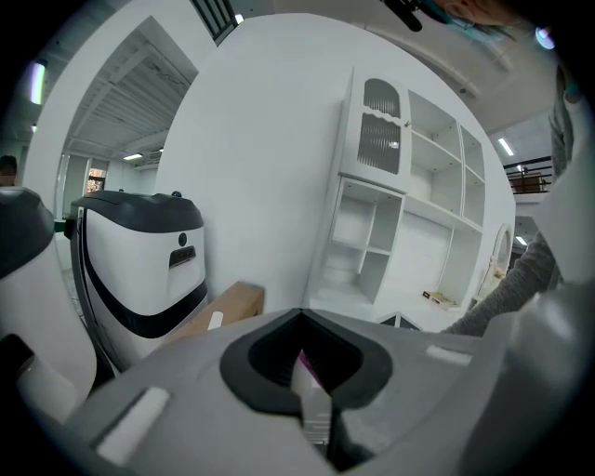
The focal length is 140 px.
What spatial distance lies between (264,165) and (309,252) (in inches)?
21.94

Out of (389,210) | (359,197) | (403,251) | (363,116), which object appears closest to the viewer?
(363,116)

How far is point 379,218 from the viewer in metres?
0.658

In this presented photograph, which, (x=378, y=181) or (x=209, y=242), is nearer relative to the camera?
(x=378, y=181)

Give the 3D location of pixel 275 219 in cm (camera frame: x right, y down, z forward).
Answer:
(-13.5, -11.0, 76.5)

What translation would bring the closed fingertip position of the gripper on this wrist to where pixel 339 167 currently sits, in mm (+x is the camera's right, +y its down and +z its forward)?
(137, -317, 362)

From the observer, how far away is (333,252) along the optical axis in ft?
2.533

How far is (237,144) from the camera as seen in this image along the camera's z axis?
2.356 feet

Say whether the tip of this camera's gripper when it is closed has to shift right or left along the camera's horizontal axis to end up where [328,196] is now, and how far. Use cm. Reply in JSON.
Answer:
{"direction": "right", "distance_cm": 12.3}

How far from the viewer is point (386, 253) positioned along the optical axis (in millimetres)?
522

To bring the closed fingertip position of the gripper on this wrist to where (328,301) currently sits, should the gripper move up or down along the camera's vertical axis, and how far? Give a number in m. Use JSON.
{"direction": "down", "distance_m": 0.205}

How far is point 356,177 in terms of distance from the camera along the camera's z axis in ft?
1.560

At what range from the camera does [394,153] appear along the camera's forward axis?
45.3cm

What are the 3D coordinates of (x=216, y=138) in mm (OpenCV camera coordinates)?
(-548, -665, 718)

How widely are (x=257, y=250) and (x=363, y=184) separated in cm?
63.8

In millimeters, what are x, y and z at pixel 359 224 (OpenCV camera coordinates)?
(329, -84, 744)

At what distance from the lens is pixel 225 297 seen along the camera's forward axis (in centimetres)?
55.0

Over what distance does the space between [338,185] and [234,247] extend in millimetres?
668

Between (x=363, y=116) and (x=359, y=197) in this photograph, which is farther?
(x=359, y=197)

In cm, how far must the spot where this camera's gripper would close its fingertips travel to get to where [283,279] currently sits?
73.1

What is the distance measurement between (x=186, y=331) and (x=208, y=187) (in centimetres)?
79.2

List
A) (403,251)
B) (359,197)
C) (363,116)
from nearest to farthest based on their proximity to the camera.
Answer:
(363,116)
(359,197)
(403,251)

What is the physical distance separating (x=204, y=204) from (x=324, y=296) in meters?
0.873

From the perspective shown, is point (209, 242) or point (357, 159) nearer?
point (357, 159)

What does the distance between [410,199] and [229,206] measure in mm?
938

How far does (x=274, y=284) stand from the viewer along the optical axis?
0.816m

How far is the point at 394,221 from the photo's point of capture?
524 millimetres
